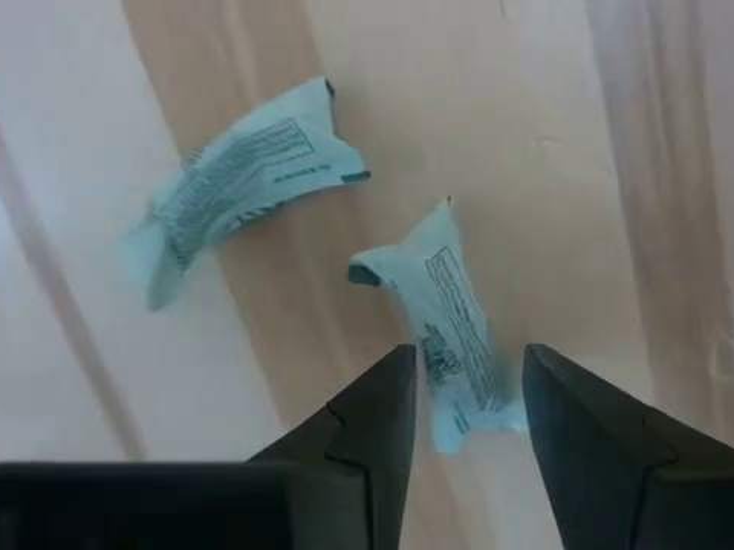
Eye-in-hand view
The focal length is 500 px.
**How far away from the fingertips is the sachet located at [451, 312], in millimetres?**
12 millimetres

